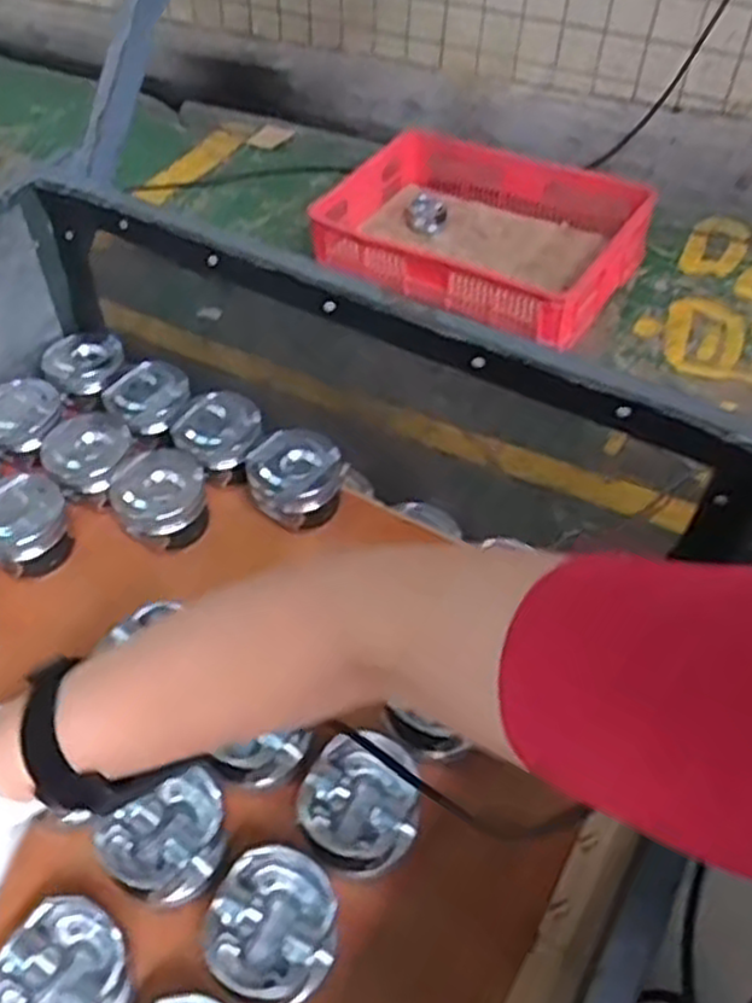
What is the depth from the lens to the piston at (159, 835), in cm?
59.0
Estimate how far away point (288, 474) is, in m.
0.771
